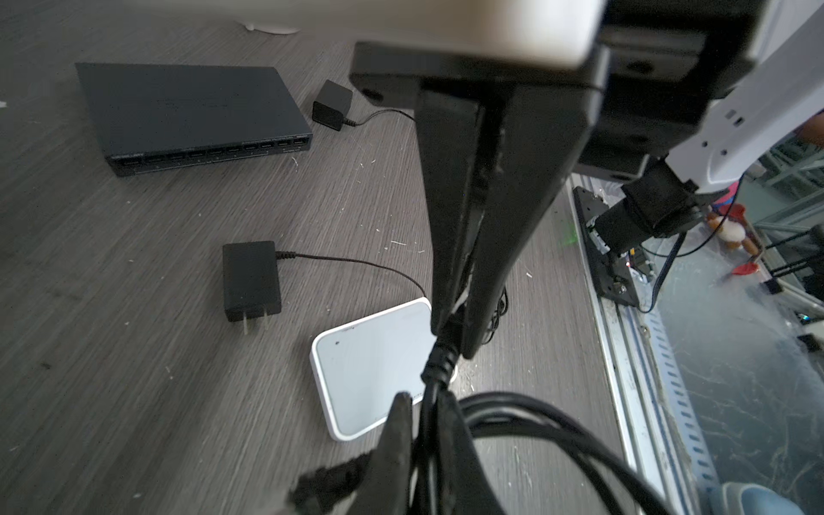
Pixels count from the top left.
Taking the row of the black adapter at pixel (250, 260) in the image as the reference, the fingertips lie below it.
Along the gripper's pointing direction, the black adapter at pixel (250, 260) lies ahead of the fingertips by 0.13m.
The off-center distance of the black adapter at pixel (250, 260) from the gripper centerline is 0.13m to the left.
